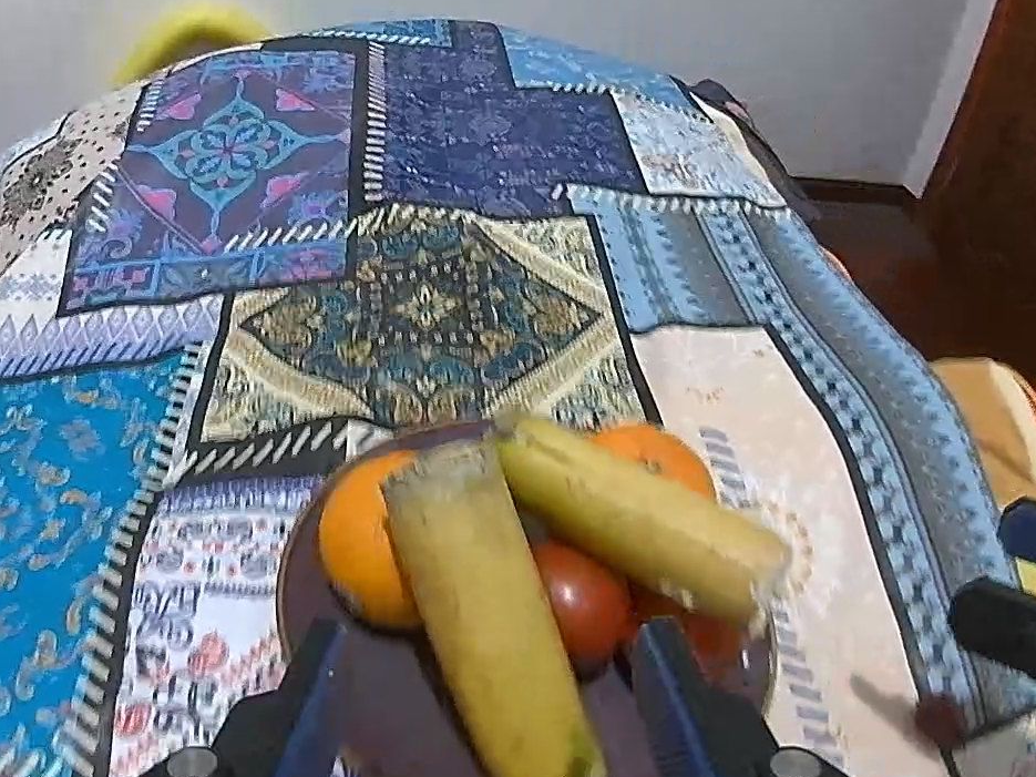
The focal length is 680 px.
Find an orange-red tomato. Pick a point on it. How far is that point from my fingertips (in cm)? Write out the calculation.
Where the fingertips would meet: pixel (495, 639), depth ~ 13.1 cm
Orange-red tomato: pixel (591, 599), depth ~ 22.2 cm
Forward = object depth - fingertip depth = 22.2 - 13.1 = 9.1 cm
Right of the fingertips ~ 3.2 cm
Down from the fingertips ~ 1.1 cm
Total distance = sqrt(forward**2 + right**2 + down**2) = sqrt(9.1**2 + 3.2**2 + 1.1**2) = 9.7 cm
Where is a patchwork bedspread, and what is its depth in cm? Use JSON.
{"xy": [24, 469], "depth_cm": 28.8}
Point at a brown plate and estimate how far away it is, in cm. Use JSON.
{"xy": [399, 724], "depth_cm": 21.6}
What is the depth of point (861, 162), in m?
1.792
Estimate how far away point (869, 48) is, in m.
1.438
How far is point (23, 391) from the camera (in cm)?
34.4
